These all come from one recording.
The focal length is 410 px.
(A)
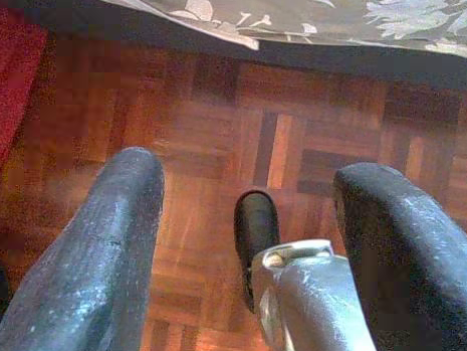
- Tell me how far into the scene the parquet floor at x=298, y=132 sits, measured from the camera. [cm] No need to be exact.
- Maybe 68cm.
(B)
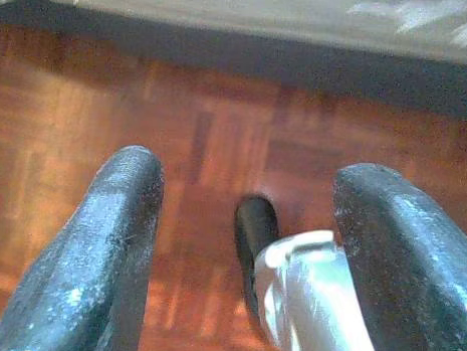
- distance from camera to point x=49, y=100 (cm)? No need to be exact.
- Point x=49, y=100 sits about 67cm away.
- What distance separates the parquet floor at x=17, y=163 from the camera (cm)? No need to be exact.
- It's roughly 68cm from the lens.
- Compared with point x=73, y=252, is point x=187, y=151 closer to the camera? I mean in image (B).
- no
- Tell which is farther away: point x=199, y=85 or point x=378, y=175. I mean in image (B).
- Point x=199, y=85 lies farther out.
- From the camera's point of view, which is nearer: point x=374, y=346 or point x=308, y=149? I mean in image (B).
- Point x=374, y=346 is in front.
